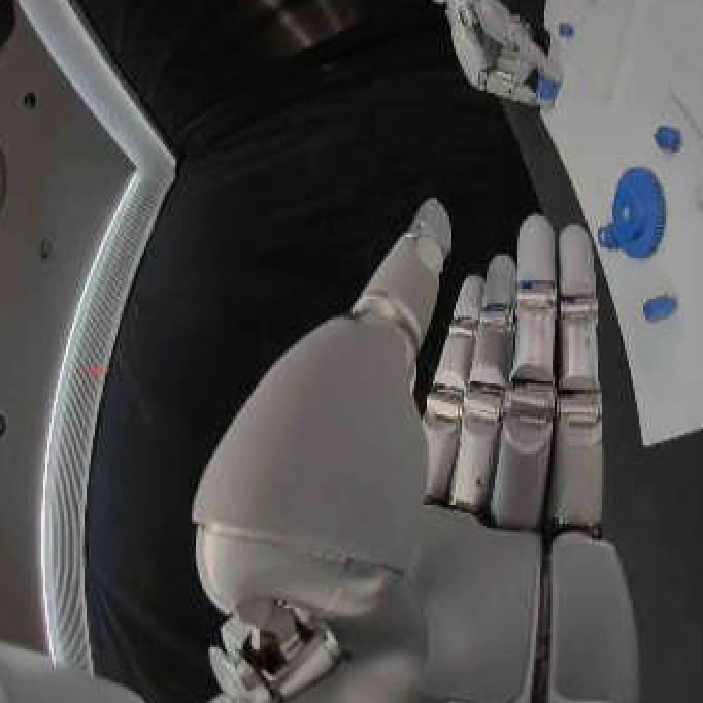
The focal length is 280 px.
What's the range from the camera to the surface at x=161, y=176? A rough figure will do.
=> 131 cm
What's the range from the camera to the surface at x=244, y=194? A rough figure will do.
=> 105 cm
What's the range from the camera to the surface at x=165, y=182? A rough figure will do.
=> 133 cm
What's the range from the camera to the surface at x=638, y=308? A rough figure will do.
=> 15 cm
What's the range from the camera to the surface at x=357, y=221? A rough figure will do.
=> 81 cm
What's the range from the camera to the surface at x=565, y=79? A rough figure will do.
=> 19 cm
